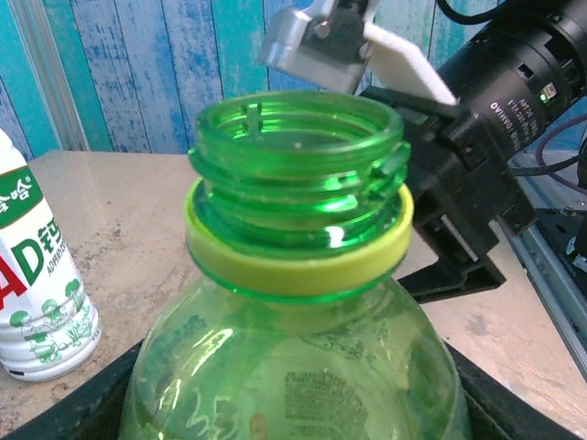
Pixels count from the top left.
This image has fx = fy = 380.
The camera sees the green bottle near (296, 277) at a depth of 5.7 cm.
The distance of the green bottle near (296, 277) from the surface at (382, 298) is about 2.1 cm.
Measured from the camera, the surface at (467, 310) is 31.7 cm away.
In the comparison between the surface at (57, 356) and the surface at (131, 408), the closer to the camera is the surface at (131, 408).
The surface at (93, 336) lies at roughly 28.1 cm from the camera.
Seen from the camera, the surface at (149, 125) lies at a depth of 69.6 cm.
